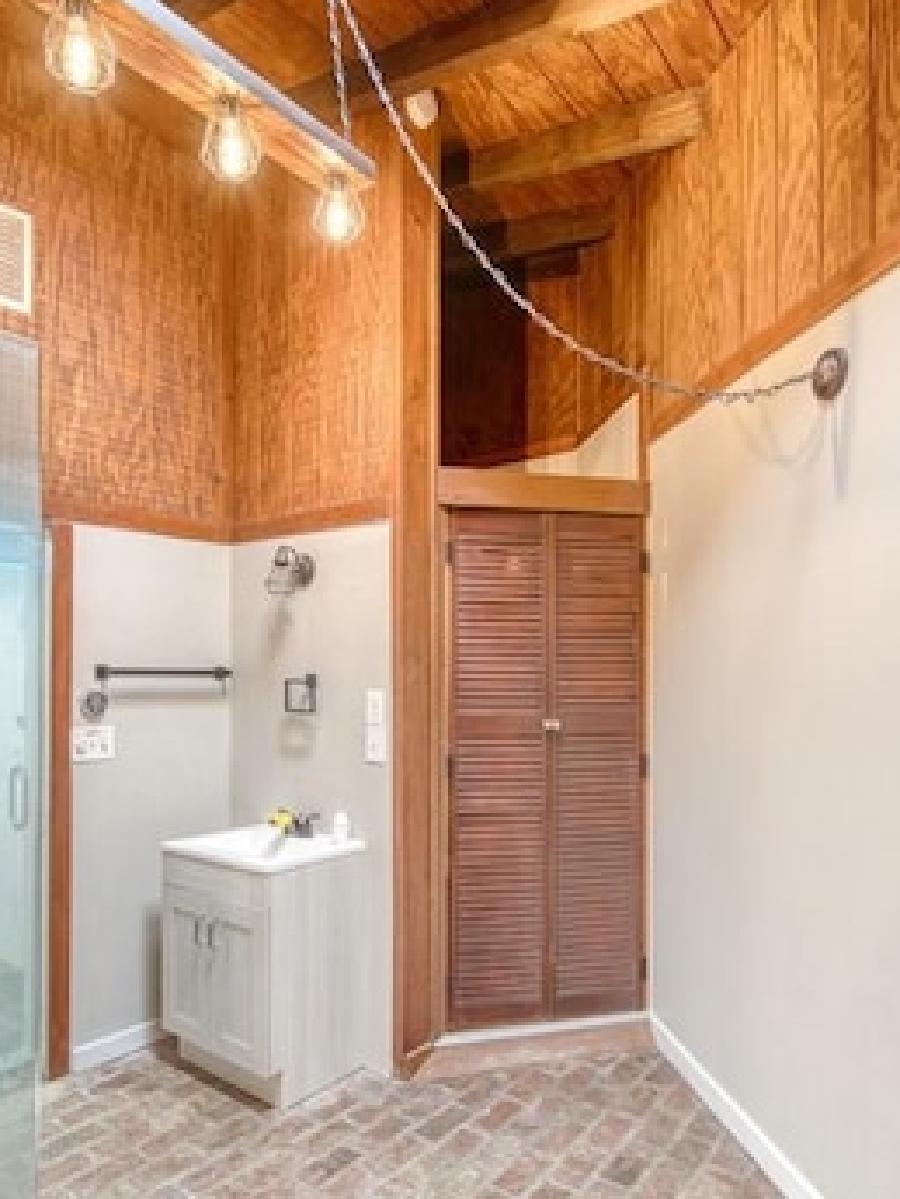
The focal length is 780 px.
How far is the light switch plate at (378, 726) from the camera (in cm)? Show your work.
Opposite edges: (377, 687), (377, 765)
Physical size ≈ 29.3 cm
Apparent size = 765 - 687 = 78 px
Distance = focal length · physical size / apparent size = 780 · 29.3 / 78 = 293.0 cm
